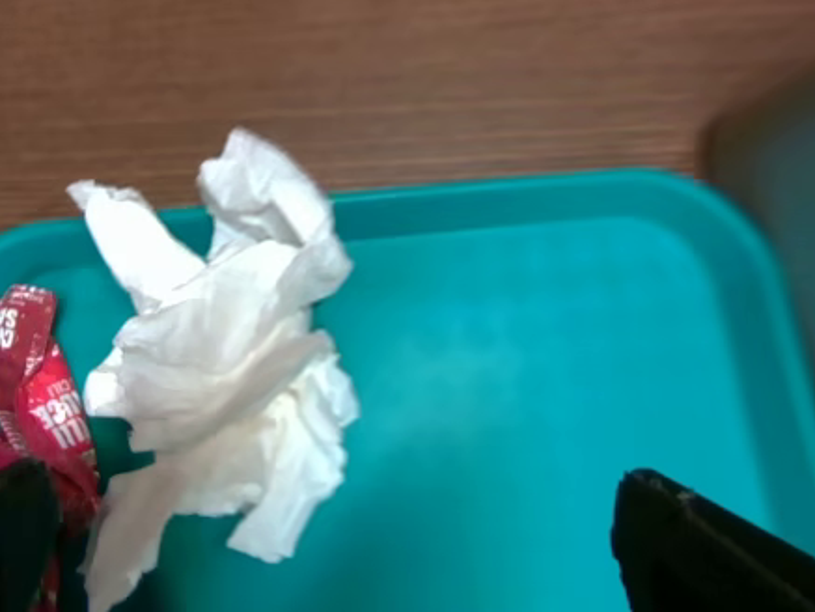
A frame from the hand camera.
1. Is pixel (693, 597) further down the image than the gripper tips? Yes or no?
yes
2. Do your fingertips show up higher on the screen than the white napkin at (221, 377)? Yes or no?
no
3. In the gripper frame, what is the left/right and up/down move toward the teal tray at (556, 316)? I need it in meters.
0.081 meters right; 0.039 meters down
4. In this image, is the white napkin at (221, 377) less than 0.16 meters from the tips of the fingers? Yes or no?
yes
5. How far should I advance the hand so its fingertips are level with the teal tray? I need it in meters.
0.125 meters
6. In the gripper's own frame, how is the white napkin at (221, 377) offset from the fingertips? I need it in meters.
0.032 meters left; 0.026 meters down; 0.068 meters forward
